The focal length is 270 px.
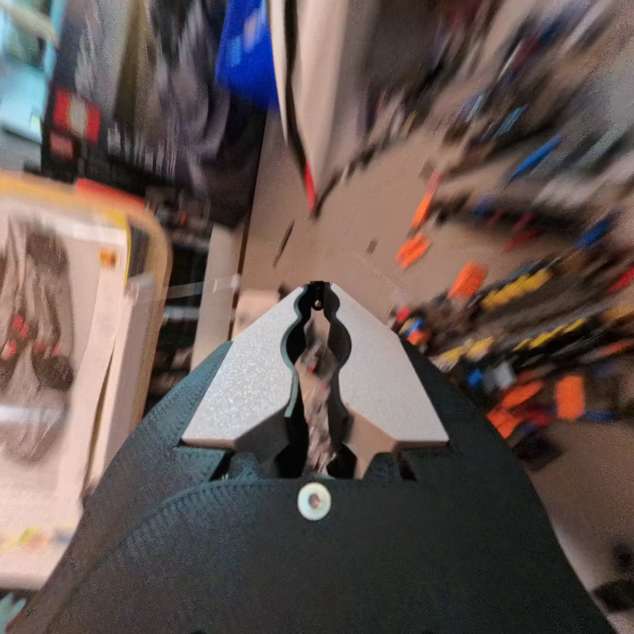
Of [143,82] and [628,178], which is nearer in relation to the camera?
[628,178]

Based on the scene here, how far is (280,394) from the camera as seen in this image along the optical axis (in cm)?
7.5

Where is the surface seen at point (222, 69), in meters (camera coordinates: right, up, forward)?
(-0.135, 0.351, 0.378)

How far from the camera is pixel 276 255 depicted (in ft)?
1.30

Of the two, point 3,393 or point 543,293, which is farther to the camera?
point 3,393

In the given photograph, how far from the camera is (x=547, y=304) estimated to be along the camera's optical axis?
0.14 metres

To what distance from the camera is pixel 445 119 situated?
226mm

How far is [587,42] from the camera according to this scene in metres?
0.17

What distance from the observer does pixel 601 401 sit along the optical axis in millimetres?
143

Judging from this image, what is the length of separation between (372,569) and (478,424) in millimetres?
43

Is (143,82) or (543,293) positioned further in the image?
(143,82)

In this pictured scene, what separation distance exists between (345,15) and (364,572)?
0.14 m

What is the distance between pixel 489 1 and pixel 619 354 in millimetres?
280

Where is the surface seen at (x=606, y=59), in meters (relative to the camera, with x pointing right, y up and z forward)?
(0.173, 0.153, 0.158)

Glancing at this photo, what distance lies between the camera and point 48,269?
23.8 centimetres

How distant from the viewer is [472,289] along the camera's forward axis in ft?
0.64
